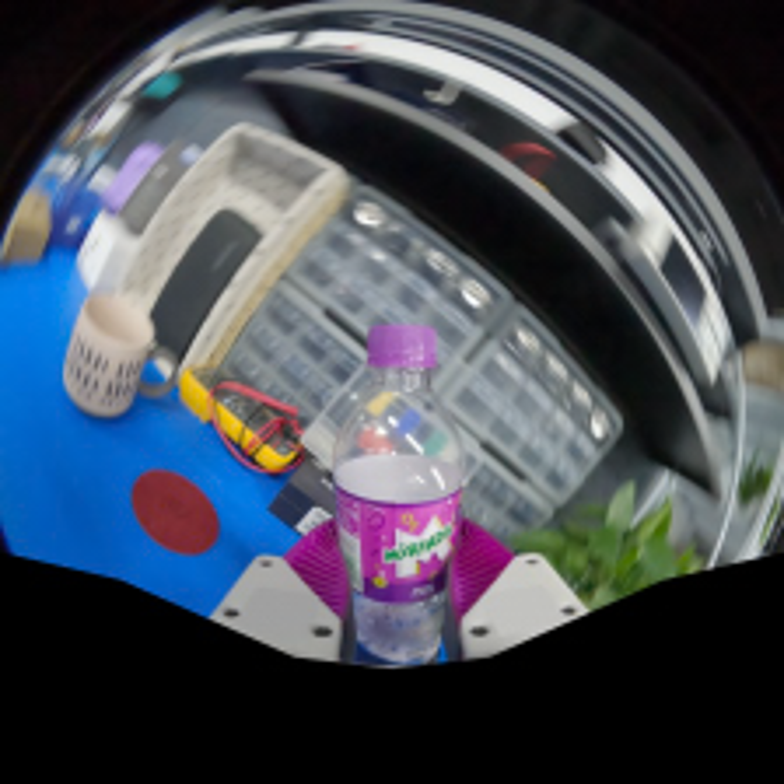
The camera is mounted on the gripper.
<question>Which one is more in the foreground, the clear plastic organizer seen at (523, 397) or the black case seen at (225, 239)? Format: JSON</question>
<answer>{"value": "black case"}</answer>
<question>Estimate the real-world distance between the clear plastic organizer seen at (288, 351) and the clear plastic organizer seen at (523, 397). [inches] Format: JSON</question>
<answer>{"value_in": 13.2}</answer>
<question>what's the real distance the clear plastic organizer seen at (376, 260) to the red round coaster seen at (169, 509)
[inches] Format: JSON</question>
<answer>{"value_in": 14.9}</answer>
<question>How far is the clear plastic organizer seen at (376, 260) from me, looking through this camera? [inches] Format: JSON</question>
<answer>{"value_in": 15.4}</answer>
